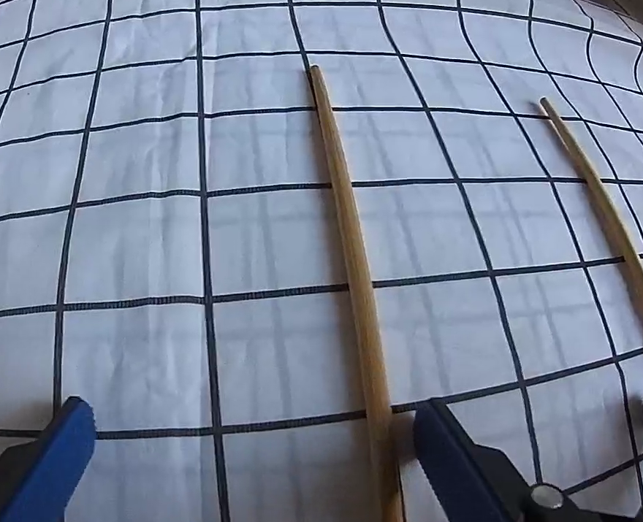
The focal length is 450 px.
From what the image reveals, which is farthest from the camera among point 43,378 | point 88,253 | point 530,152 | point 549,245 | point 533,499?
point 530,152

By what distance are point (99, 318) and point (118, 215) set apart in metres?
0.037

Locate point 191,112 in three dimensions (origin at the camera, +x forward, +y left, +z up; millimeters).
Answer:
(165, 50, 60)

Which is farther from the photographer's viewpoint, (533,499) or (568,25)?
(568,25)

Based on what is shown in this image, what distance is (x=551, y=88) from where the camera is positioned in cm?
20.9

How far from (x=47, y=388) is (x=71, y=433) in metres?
0.028

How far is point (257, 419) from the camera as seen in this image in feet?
0.376

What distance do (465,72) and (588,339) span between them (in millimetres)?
137

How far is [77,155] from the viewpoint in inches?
5.86

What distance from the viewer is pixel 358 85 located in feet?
0.603

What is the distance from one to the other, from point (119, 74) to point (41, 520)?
17.7 cm

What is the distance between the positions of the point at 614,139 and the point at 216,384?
228mm

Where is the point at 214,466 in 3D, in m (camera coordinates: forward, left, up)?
(0.107, 0.027, -0.054)

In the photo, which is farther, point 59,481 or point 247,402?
point 247,402

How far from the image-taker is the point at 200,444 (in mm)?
109

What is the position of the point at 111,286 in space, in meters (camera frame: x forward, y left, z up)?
(0.125, 0.064, -0.007)

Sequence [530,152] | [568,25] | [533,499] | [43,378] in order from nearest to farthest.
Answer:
[533,499] < [43,378] < [530,152] < [568,25]

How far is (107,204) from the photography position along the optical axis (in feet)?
0.457

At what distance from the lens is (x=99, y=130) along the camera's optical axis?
0.513 ft

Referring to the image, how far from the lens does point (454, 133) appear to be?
177 mm

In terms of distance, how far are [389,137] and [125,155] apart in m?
0.101

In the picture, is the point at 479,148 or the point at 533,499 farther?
the point at 479,148

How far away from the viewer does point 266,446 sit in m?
0.112
